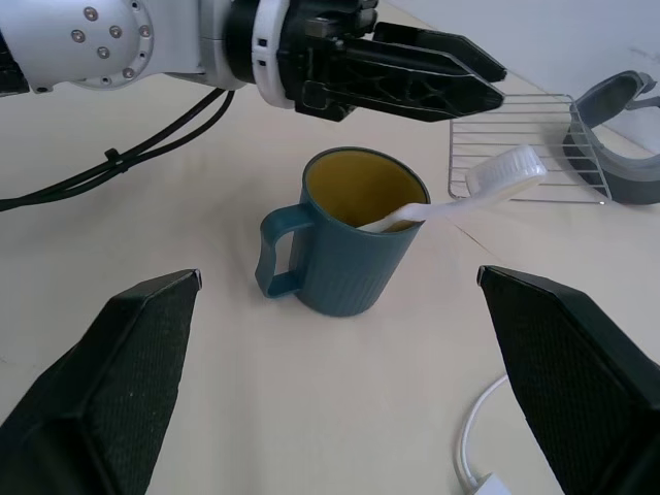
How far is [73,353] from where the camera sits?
63 millimetres

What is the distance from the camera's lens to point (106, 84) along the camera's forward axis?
19.6 cm

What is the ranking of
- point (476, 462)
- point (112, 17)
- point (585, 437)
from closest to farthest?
1. point (585, 437)
2. point (112, 17)
3. point (476, 462)

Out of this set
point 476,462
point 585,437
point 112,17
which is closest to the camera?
point 585,437

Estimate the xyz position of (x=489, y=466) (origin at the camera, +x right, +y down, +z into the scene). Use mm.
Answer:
(102, 136, 249)

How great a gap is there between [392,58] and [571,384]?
0.149 m

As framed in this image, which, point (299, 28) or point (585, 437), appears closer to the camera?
point (585, 437)

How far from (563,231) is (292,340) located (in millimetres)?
312

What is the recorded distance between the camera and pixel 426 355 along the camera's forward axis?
297 mm

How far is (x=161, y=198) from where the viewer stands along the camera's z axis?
1.165ft

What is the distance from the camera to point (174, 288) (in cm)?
8.9

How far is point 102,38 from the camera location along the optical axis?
17.9 centimetres

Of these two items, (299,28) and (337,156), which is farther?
(337,156)

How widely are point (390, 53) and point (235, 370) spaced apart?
0.682ft

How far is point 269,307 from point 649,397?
0.261 m

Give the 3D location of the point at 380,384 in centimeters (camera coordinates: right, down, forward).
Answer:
(3.8, 9.3, 27.6)

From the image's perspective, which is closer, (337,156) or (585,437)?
(585,437)

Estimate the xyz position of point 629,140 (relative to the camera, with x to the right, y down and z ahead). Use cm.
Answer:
(42.4, -14.8, 55.8)

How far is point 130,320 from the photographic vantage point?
6.9 cm

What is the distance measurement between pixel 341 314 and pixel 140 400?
23.3 centimetres

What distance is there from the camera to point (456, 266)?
0.359m

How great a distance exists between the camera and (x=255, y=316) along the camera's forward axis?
0.968 feet

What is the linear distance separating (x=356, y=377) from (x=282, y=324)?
65 mm
